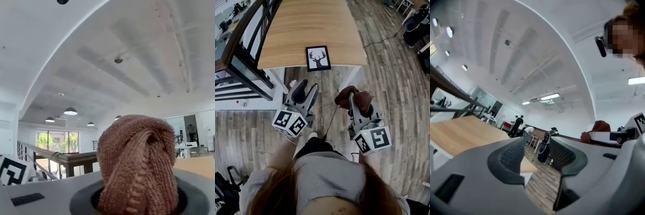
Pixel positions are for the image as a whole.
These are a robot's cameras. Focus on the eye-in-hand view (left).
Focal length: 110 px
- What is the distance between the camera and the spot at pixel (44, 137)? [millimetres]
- Approximately 8012 millimetres.
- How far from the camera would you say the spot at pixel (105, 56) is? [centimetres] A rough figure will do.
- 361 centimetres from the camera.
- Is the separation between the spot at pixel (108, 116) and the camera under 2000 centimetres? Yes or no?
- yes
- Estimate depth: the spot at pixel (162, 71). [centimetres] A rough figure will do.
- Somewhere near 387 centimetres.
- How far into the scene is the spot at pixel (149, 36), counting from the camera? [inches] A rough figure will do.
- 96 inches from the camera.
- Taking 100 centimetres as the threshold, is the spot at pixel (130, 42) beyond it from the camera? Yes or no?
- yes
